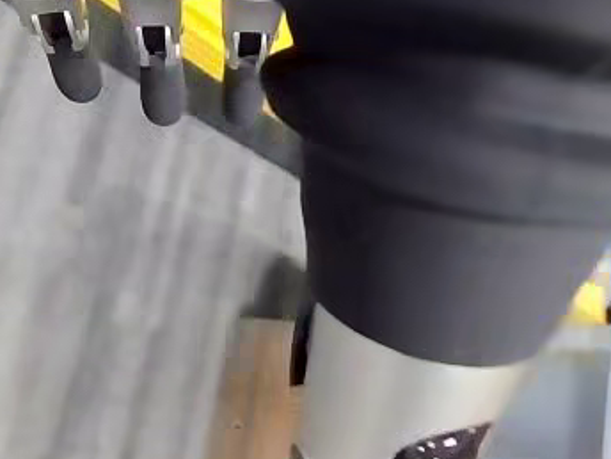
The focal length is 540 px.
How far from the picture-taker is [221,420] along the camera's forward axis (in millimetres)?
791

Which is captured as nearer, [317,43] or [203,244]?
[317,43]

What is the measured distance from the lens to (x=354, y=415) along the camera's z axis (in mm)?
69

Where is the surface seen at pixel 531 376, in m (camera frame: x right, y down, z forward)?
(0.210, 0.135, 0.528)

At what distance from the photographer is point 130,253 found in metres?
0.701

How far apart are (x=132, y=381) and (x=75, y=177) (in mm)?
273

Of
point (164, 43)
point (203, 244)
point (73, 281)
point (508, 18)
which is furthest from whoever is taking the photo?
point (203, 244)

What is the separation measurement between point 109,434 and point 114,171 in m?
0.331

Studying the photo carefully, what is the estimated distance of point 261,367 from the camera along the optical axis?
81.8 cm

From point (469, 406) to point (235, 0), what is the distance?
0.326 feet

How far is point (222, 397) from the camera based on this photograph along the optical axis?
79.6cm

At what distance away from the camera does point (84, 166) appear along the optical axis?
0.661 meters

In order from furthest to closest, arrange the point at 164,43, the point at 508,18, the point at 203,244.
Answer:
the point at 203,244, the point at 164,43, the point at 508,18

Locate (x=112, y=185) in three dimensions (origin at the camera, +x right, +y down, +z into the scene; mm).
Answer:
(-256, -58, 687)

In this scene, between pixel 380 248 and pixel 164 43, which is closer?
pixel 380 248

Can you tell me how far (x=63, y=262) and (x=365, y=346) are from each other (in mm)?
644

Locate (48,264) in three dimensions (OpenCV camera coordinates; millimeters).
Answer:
(-306, 41, 619)

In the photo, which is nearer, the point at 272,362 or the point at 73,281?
the point at 73,281

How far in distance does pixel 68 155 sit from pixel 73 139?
23 millimetres

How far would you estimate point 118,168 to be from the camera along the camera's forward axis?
2.279 feet

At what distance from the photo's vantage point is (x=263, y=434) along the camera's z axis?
77.6 cm

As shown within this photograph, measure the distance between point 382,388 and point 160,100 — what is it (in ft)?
0.509

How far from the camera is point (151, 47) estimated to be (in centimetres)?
16.1
